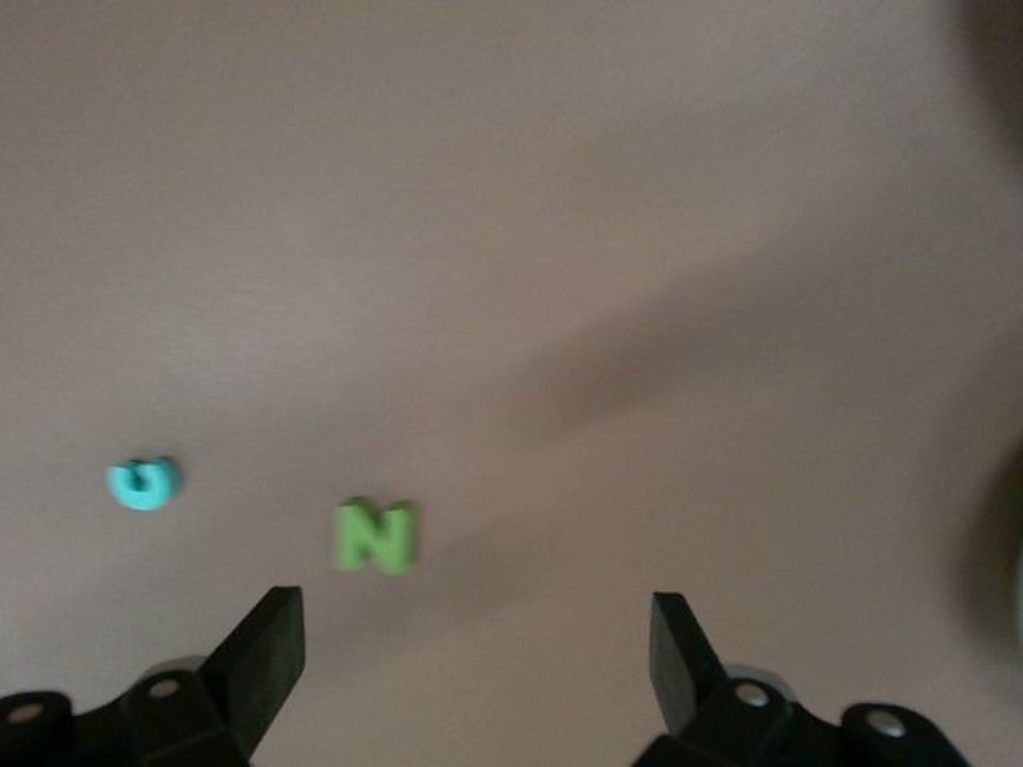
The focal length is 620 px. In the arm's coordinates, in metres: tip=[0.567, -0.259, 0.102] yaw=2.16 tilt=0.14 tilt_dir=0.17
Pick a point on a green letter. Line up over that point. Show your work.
Green letter: pixel (368, 534)
Spot straight below the gripper: (507, 478)
Offset right in the picture ≈ -0.062 m
Offset up in the picture ≈ -0.025 m
Picture right, in the arm's axes = (cos(yaw), sin(yaw)) = (cos(2.16), sin(2.16)) = (-0.556, 0.831)
Picture up, in the arm's axes = (-sin(yaw), cos(yaw)) = (-0.831, -0.556)
Move = offset right × picture right + offset up × picture up = -0.062 × (-0.556, 0.831) + (-0.025) × (-0.831, -0.556) = (0.055, -0.038) m
Target = tip + move = (0.567, -0.259) + (0.055, -0.038) = (0.622, -0.297) m
Length of the move = √(0.055² + (-0.038)²) = 0.067 m
Lined up to begin with (within 0.02 m)? 0.067 ≥ 0.02, so no
